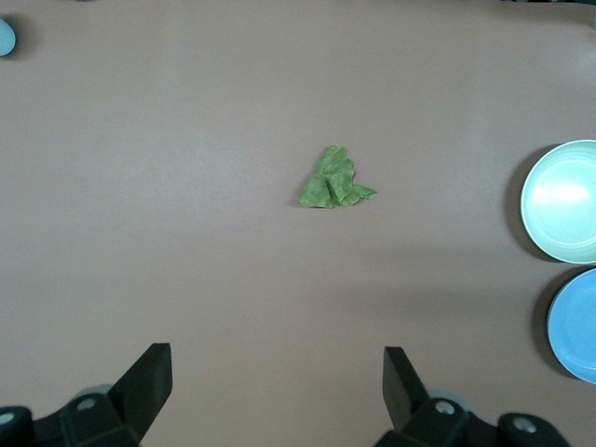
camera to the blue plate at (573,326) distance pls
[a] 59 cm [b] 122 cm [c] 85 cm [d] 41 cm
Answer:
[a] 59 cm
Work out how far the mint plate at (563,199) is from the camera's viewpoint.
[a] 58 cm [b] 117 cm [c] 233 cm [d] 29 cm
Answer:
[a] 58 cm
camera to the surface at (519,265) distance pls
[a] 128 cm [b] 28 cm [c] 13 cm [d] 60 cm
Answer:
[d] 60 cm
